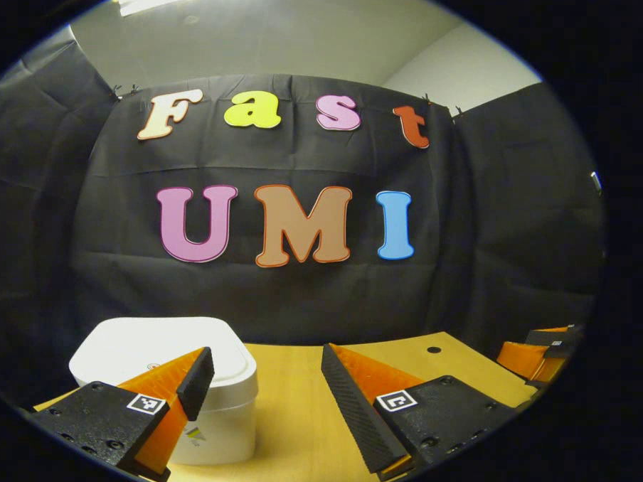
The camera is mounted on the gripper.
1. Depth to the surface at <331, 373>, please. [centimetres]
12.3 centimetres
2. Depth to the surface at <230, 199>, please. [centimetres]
67.4 centimetres
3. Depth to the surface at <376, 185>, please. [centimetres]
78.5 centimetres
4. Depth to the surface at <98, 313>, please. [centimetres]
53.1 centimetres
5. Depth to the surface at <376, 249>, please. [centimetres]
78.8 centimetres
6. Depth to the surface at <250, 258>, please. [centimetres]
70.2 centimetres
